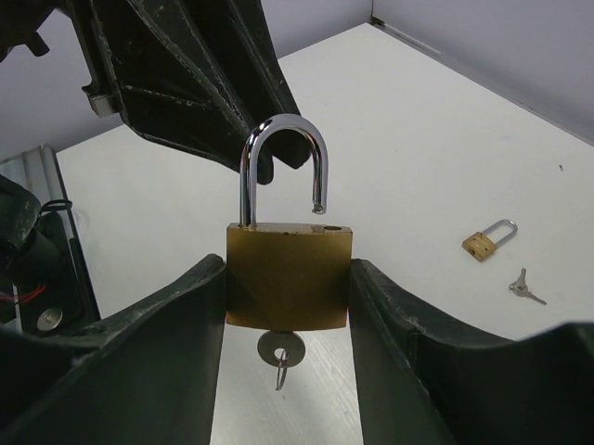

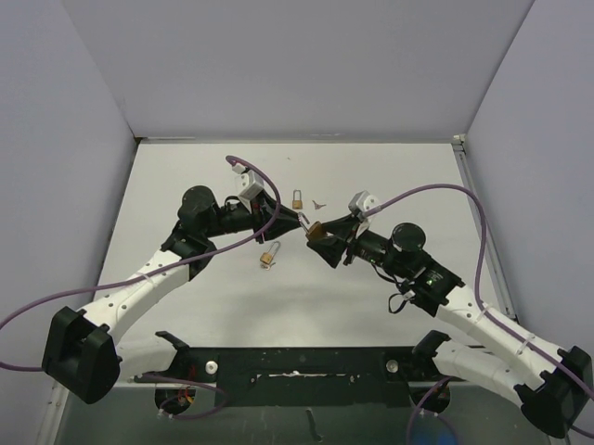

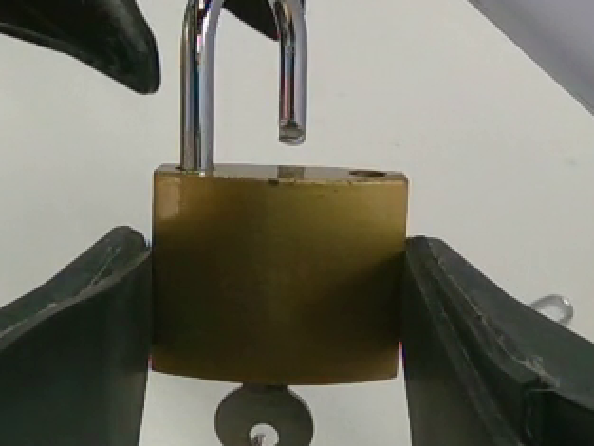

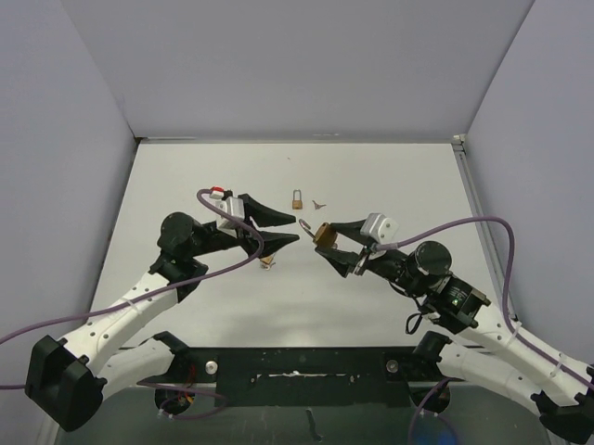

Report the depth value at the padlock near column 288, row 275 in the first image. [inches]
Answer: 5.4 inches or so.
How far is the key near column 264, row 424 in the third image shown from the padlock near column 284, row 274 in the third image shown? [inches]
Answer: approx 1.2 inches
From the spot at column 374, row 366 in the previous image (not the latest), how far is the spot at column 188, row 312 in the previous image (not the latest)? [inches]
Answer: 1.4 inches or so.
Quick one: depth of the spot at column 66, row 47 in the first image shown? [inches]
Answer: 23.1 inches or so.
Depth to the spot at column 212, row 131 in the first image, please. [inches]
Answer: Its depth is about 6.1 inches.
